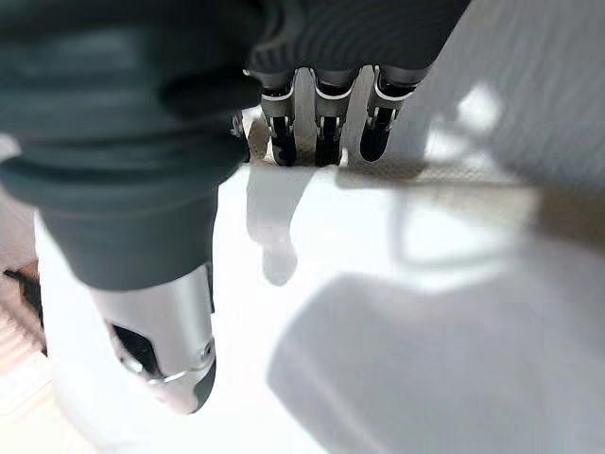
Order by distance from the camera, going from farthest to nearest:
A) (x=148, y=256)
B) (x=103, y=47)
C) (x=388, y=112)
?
1. (x=388, y=112)
2. (x=148, y=256)
3. (x=103, y=47)

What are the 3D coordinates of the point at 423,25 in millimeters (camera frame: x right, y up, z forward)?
(29, 46, 63)

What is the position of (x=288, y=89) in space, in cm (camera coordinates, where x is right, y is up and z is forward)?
(0.0, 7.0, 13.7)

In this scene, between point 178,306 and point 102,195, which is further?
point 178,306

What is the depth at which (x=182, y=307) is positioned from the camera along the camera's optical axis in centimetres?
7.4

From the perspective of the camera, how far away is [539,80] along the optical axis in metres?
0.140

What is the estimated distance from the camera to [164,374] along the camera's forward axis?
0.085m

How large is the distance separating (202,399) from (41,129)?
0.091 m

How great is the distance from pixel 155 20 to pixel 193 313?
0.200 ft

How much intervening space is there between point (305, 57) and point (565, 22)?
0.145 metres

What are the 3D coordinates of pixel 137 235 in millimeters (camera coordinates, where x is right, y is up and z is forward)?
(-31, 1, 61)

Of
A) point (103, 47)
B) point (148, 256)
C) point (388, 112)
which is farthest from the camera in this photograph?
point (388, 112)

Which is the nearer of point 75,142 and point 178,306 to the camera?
point 75,142

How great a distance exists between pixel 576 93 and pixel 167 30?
18.3cm

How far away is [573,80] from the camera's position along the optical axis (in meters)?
0.136

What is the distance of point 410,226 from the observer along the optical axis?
0.143m

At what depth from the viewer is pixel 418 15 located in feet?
0.199

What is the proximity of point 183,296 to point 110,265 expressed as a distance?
1.8cm

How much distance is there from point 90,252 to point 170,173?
1.00 inches

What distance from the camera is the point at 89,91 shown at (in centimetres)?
4.3

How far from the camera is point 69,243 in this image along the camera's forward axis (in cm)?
6.1

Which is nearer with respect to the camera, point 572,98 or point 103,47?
point 103,47

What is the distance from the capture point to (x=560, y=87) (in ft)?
0.454
